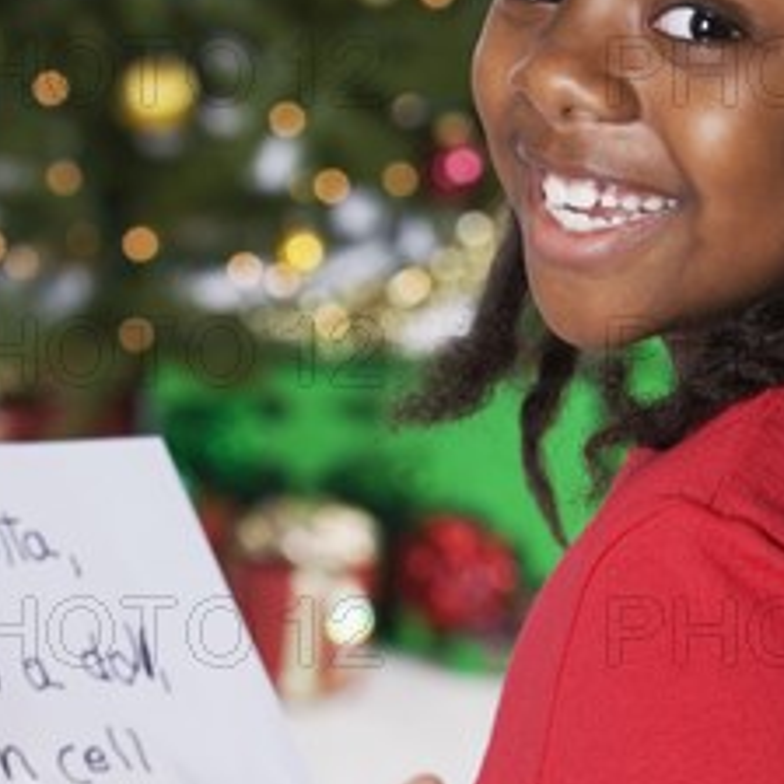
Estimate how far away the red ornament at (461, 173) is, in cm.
280.5
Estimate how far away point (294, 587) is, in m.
2.758
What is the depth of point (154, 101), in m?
2.709
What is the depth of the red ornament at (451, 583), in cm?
281.2
